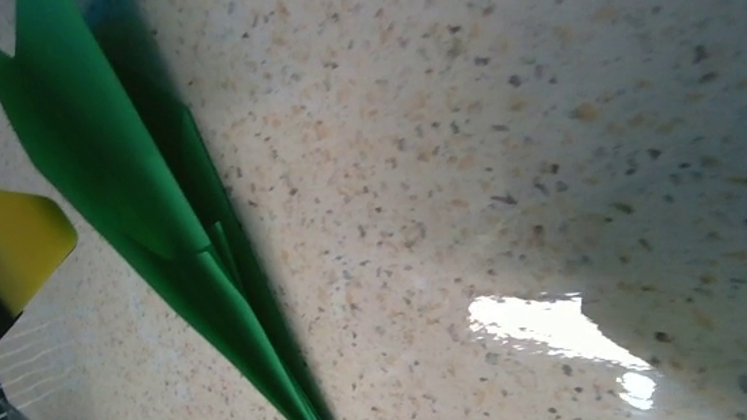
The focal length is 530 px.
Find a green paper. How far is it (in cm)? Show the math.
Position in the image: (116, 143)
Edges: (112, 246), (210, 160)
Size in the image = sqrt((210 - 112)^2 + (246 - 160)^2) = 130 px
Real size ≈ 4.3 cm
Distance = focal length * real size / size in the image = 530 * 4.3 / 130 = 17.5 cm
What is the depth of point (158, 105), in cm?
17.6
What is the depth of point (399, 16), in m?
0.108
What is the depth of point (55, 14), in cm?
15.7
